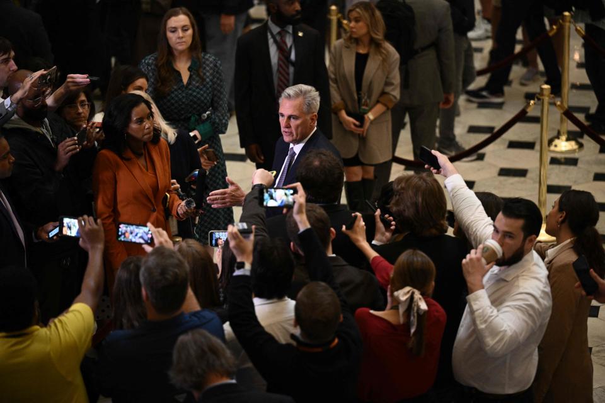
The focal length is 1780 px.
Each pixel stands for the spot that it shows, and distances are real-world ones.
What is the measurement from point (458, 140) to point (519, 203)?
9496 mm

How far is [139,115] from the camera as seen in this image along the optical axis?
31.7 feet

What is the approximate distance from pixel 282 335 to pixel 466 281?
0.91 metres

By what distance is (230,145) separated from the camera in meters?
17.4

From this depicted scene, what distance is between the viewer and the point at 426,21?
46.9 feet

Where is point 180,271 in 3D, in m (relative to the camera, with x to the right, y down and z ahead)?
(-0.48, 0.27, 6.94)

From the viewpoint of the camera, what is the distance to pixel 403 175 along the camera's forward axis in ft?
29.0

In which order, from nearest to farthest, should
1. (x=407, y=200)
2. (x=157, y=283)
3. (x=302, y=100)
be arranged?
1. (x=157, y=283)
2. (x=407, y=200)
3. (x=302, y=100)

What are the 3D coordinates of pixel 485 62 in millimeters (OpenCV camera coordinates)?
(2197, -1668, 21375)

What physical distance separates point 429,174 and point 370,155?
4.82 m

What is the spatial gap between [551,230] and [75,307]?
9.14 feet

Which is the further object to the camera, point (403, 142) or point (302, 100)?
point (403, 142)

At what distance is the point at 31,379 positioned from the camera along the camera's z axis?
691 centimetres

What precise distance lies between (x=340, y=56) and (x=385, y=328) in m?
6.29

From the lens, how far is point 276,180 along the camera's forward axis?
424 inches

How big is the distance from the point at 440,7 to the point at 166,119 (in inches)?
121

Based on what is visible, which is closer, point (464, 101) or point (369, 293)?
point (369, 293)

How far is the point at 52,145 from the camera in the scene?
9734 millimetres

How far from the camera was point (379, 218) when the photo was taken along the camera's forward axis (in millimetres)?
8859

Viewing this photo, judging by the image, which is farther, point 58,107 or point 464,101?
point 464,101

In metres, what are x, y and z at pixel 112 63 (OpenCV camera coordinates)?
(-2.28, -1.66, 21.34)

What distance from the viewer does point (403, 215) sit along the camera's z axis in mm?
8461

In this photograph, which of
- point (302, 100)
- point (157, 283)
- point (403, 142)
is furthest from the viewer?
point (403, 142)
